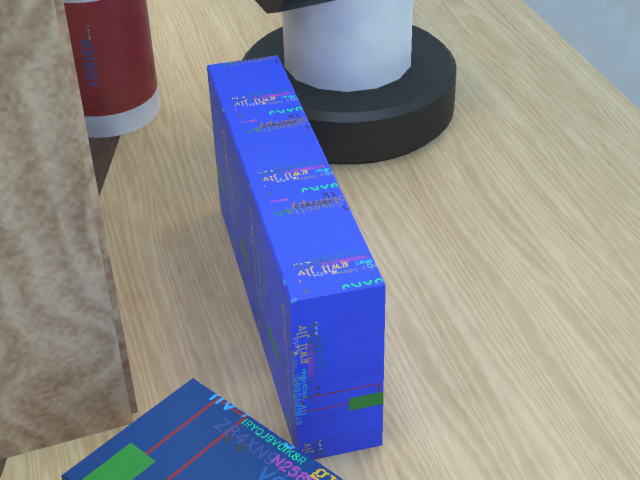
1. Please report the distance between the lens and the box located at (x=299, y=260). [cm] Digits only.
40.8
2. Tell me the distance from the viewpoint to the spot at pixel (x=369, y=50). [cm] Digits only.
60.4
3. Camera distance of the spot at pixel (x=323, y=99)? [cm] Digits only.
61.2
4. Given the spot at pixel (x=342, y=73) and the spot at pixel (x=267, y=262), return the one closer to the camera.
spot at pixel (x=267, y=262)
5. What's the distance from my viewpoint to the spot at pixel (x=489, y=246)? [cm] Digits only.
55.7
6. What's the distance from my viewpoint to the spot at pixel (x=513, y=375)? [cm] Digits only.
48.3
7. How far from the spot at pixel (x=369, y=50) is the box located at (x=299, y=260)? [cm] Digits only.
23.0
